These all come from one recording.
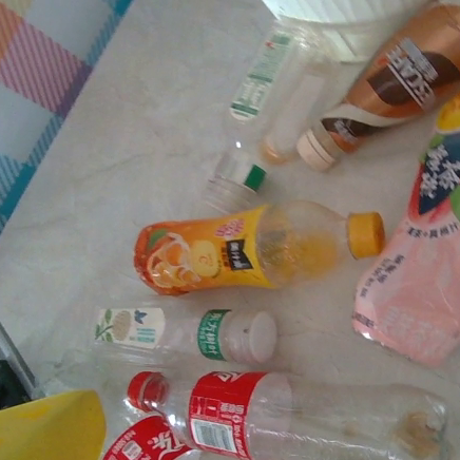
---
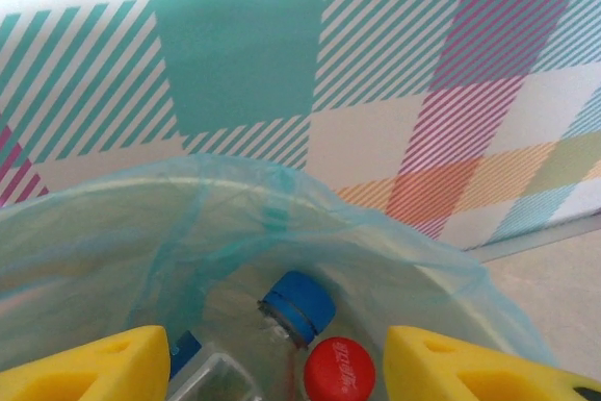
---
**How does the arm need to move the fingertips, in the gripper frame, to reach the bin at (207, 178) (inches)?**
1in left / 0in up / 3in forward

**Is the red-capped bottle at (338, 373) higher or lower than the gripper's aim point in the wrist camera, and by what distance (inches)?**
3in down

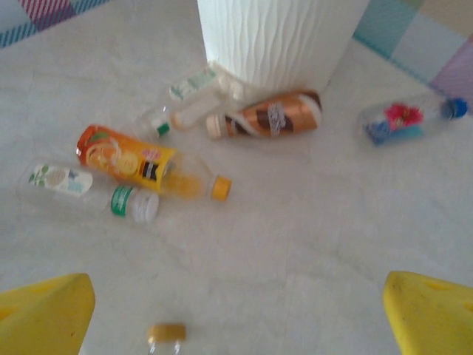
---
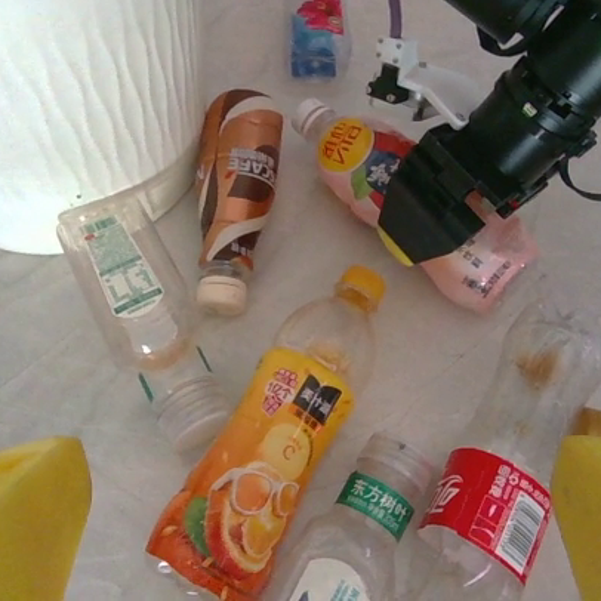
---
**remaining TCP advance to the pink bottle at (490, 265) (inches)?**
10in

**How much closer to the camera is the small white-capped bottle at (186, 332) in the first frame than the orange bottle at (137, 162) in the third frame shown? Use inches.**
2in

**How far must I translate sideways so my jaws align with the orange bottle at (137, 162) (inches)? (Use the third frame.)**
5in left

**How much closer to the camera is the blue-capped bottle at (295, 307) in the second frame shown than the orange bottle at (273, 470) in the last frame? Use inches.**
5in

